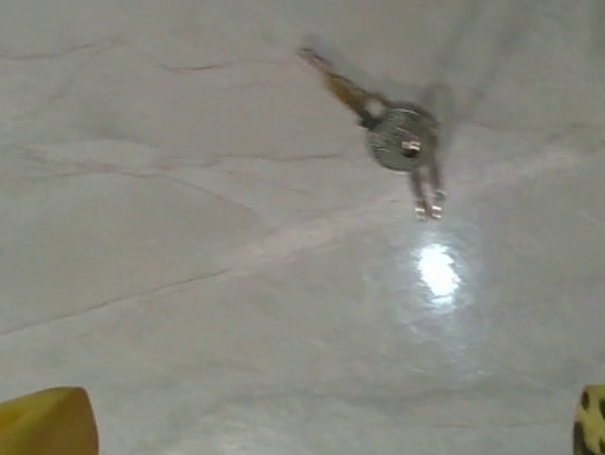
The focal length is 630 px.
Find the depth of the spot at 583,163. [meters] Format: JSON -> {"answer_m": 0.140}
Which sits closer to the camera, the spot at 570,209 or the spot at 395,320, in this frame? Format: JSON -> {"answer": "spot at 570,209"}
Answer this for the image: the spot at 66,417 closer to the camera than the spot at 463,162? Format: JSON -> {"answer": true}
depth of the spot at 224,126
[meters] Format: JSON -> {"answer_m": 0.160}
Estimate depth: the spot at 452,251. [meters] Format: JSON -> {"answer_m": 0.160}
